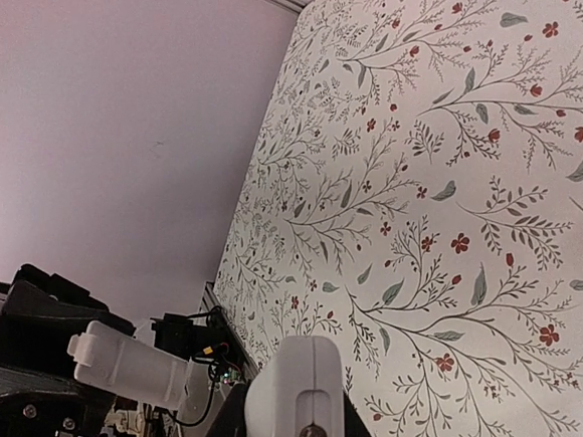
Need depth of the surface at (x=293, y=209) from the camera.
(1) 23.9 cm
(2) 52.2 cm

2

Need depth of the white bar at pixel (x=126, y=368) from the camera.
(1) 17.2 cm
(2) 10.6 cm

2

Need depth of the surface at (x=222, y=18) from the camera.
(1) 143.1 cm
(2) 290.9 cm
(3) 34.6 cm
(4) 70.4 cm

4

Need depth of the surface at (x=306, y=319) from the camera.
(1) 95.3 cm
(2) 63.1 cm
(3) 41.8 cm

3

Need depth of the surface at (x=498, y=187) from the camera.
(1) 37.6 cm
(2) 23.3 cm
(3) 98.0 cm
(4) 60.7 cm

2

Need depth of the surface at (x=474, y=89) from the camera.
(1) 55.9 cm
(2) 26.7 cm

2

